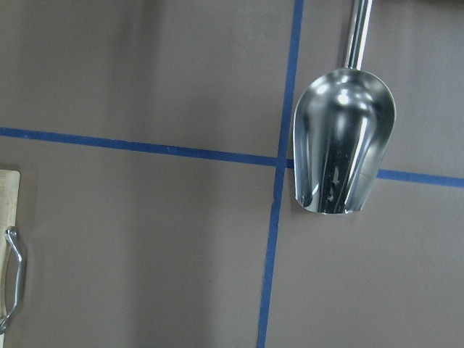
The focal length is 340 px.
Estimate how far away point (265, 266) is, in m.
0.367
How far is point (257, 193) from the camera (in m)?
0.368
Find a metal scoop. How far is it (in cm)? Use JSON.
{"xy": [345, 116], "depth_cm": 32.5}
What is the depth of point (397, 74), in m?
0.364
